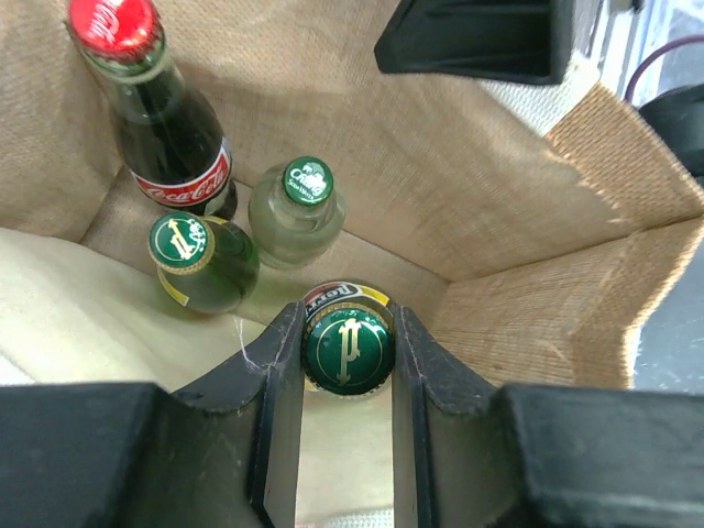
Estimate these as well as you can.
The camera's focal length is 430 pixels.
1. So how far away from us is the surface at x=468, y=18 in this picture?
about 14.9 centimetres
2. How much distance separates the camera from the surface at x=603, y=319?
about 17.1 centimetres
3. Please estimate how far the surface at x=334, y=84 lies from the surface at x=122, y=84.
about 12.6 centimetres
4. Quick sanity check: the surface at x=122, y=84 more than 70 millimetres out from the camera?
yes
